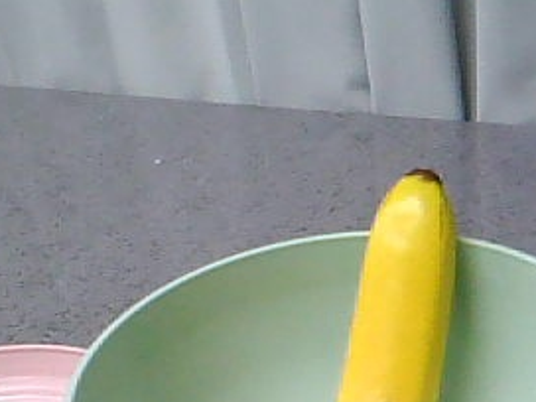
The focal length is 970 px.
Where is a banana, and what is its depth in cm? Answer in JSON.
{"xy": [395, 324], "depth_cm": 38.0}
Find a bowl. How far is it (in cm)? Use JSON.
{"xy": [219, 379], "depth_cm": 41.6}
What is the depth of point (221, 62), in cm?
89.6
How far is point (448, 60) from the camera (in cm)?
79.5
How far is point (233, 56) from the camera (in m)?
0.89
